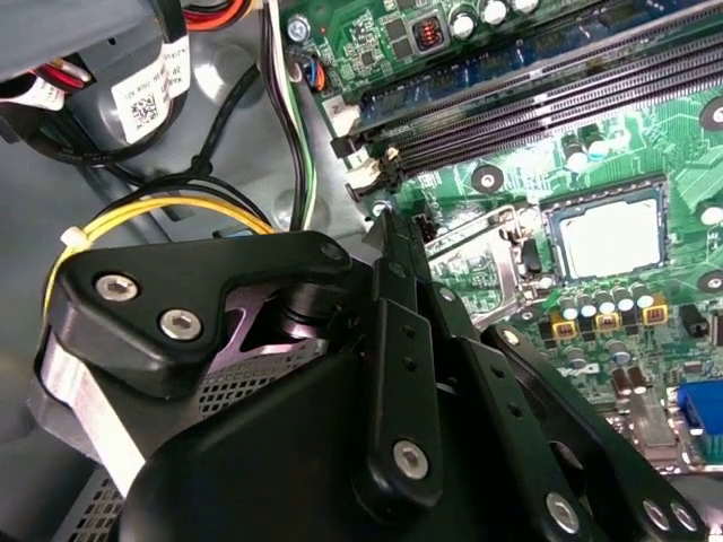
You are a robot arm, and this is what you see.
- depth to the motherboard at pixel (496,168): 16.7 cm
- the cpu at pixel (608,233) depth (from camera): 16.8 cm
- the spot at pixel (695,221) distance to camera: 16.8 cm
- the spot at pixel (689,141)/the spot at pixel (329,178) closer to camera: the spot at pixel (689,141)
